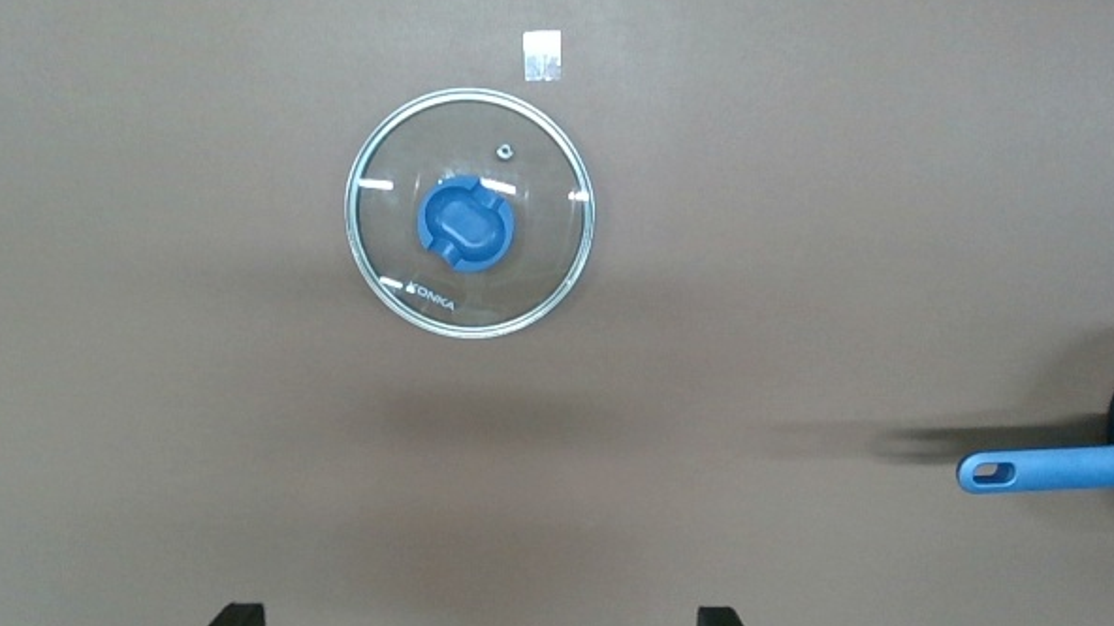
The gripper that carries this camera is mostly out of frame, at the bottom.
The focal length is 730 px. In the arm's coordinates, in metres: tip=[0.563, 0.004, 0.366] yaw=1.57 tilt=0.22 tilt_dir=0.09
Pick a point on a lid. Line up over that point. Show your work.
Lid: at (469, 190)
Where the gripper would land: (505, 275)
Offset right in the image ≈ -0.020 m
Offset up in the image ≈ 0.063 m
Image right, in the arm's axes = (cos(yaw), sin(yaw)) = (cos(1.57), sin(1.57)) = (0.001, 1.000)
Image up, in the arm's axes = (-sin(yaw), cos(yaw)) = (-1.000, 0.001)
Move = offset right * image right + offset up * image up = -0.020 * (0.001, 1.000) + 0.063 * (-1.000, 0.001) = (-0.063, -0.020) m
Goal = tip + move = (0.563, 0.004) + (-0.063, -0.020) = (0.500, -0.016) m
Distance to move = sqrt((-0.063)^2 + (-0.020)^2) = 0.066 m
Lined up already (within 0.02 m)? 0.066 >= 0.02, so no
